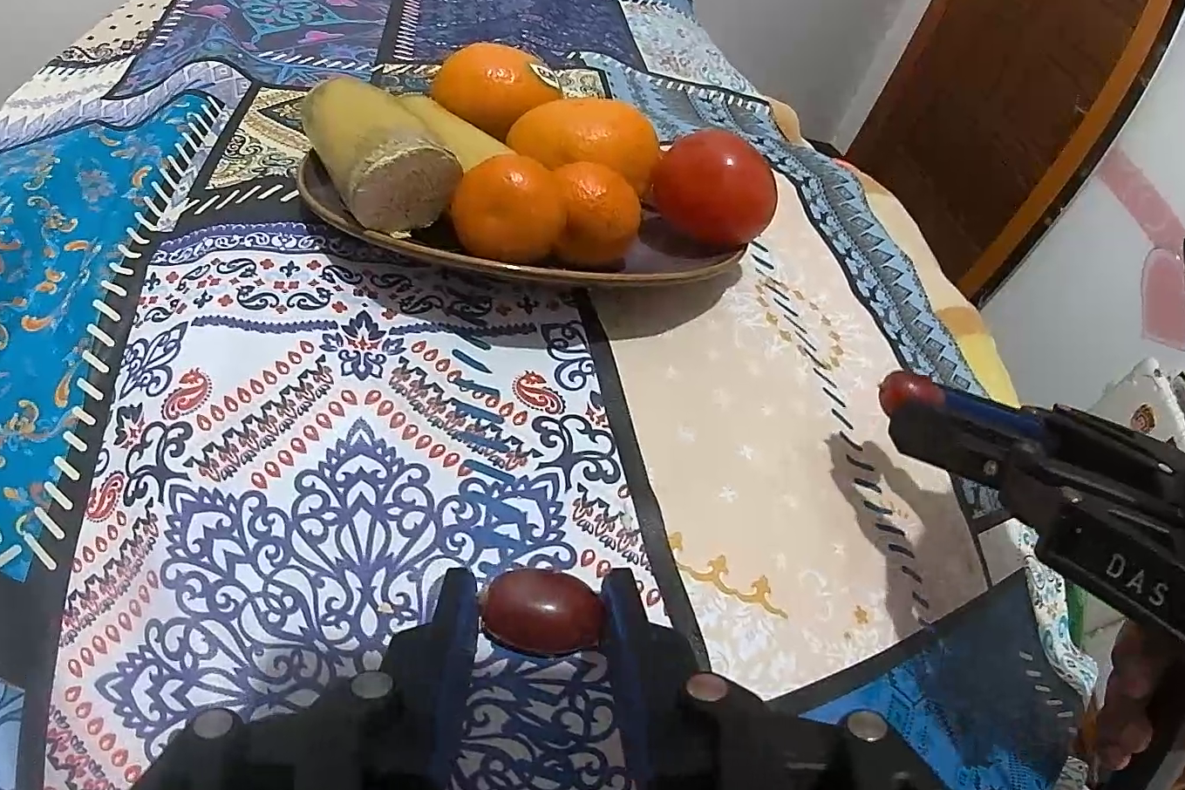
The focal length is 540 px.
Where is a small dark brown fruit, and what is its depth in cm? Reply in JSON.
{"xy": [534, 612], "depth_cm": 11.7}
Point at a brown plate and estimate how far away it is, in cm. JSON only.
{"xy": [660, 255], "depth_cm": 20.0}
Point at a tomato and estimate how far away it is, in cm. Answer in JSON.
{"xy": [713, 187], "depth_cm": 17.5}
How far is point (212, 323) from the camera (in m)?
0.150
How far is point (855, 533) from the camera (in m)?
0.166
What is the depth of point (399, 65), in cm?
29.6
